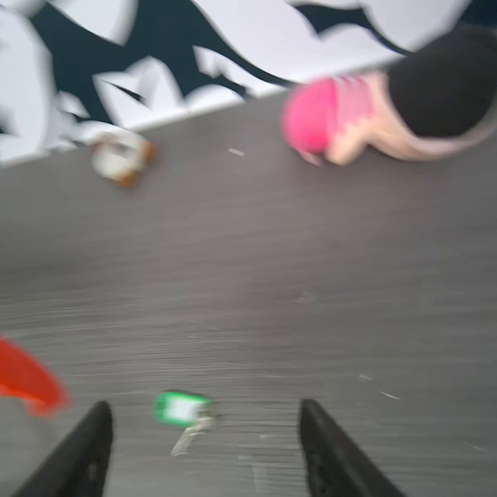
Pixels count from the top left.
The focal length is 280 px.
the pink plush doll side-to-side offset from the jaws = Right 7.4 inches
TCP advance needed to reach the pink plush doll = 8.1 inches
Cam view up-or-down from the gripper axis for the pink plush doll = Up
